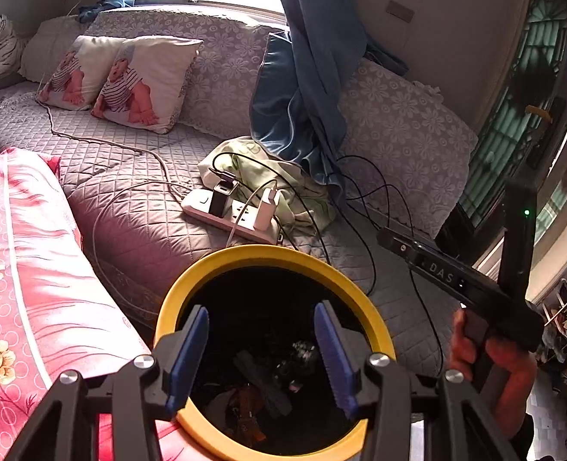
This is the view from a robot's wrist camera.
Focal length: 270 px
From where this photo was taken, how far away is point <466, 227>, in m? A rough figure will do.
It's roughly 0.95 m from the lens.
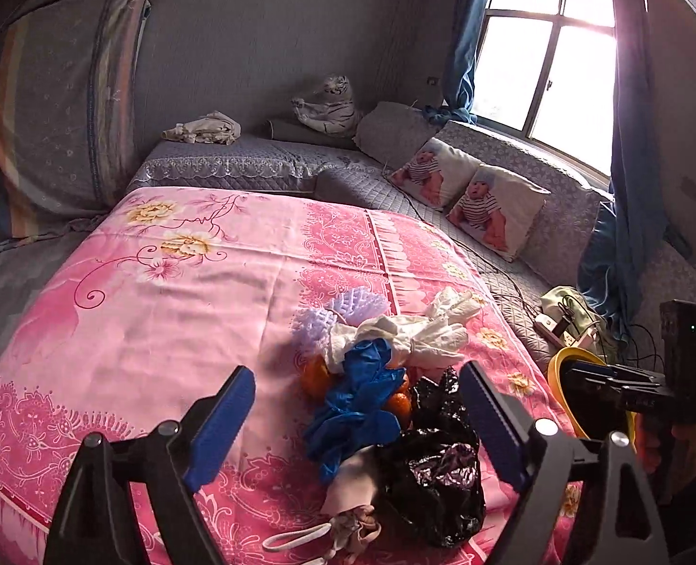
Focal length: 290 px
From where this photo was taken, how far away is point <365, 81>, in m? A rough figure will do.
It's roughly 2.13 m from the lens.
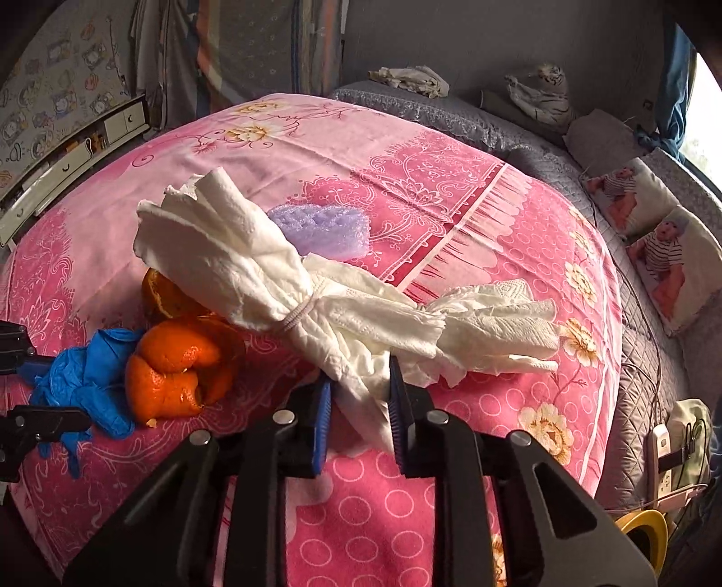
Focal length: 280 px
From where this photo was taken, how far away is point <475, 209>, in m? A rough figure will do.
It's roughly 0.26 m from the lens.
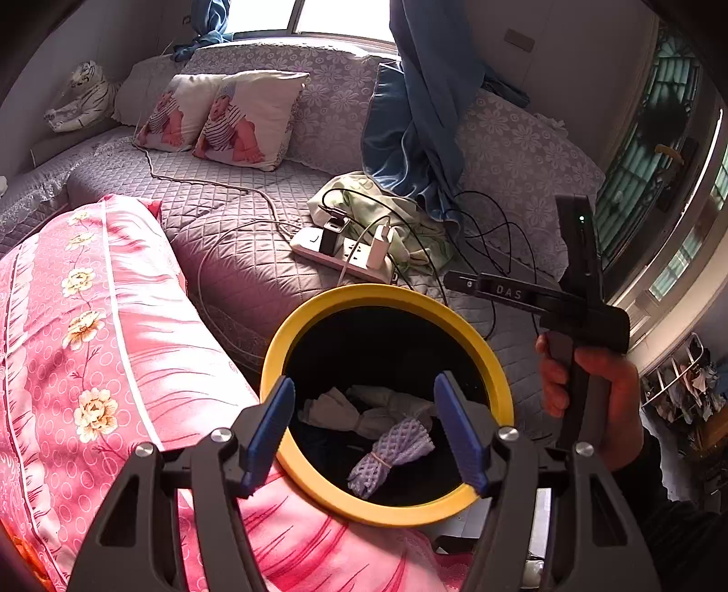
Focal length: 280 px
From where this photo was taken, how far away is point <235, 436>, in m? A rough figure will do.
It's roughly 0.08 m from the lens.
